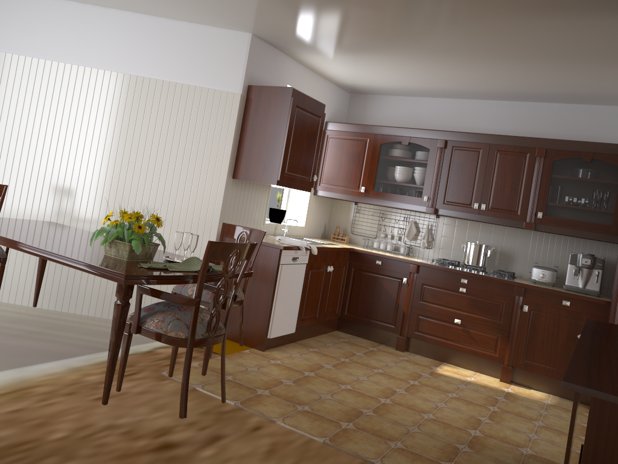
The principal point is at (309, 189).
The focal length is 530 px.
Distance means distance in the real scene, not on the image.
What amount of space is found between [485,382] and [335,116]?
298cm

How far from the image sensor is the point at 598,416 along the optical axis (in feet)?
7.20

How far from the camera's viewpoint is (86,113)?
14.0 feet

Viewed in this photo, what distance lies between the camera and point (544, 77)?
4.20 metres

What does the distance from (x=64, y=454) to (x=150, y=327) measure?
0.59 metres

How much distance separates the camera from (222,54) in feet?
14.2

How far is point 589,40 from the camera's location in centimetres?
331

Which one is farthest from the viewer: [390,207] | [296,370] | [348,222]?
[348,222]

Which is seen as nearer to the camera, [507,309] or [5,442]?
[5,442]

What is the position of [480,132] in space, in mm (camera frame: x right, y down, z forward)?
(1671, -553, 5211)

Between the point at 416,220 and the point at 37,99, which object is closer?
the point at 37,99

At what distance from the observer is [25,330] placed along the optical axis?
3625 mm

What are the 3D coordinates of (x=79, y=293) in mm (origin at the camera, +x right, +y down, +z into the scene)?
(-1816, 824, 4230)

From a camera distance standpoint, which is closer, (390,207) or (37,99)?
(37,99)

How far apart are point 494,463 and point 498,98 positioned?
337 cm

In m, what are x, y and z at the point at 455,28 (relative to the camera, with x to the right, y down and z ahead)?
(0.96, -1.05, 3.49)

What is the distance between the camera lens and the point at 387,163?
16.9 ft

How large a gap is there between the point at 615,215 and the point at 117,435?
381 cm

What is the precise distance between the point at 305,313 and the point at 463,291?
1.36 metres

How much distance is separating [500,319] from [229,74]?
2999 millimetres

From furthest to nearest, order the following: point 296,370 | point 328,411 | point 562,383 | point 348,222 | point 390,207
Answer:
point 348,222 → point 390,207 → point 296,370 → point 328,411 → point 562,383

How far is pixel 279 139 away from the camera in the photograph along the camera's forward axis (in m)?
4.17

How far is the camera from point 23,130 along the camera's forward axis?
4.24 metres
